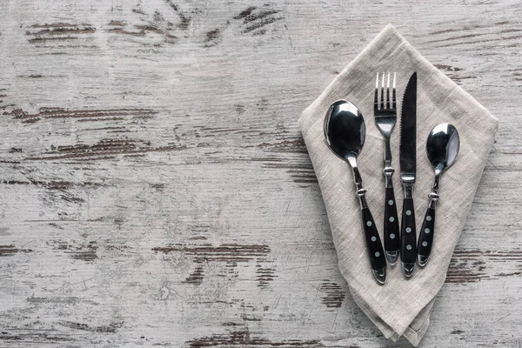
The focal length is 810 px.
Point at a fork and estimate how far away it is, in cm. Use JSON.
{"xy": [385, 130], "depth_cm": 89.3}
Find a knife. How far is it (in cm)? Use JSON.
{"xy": [409, 174], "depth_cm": 88.9}
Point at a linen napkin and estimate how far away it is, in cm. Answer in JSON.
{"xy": [453, 191], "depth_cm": 89.2}
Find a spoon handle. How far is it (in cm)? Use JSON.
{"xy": [370, 229], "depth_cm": 88.7}
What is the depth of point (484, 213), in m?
0.915
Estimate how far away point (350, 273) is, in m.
0.898
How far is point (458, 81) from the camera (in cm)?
91.6
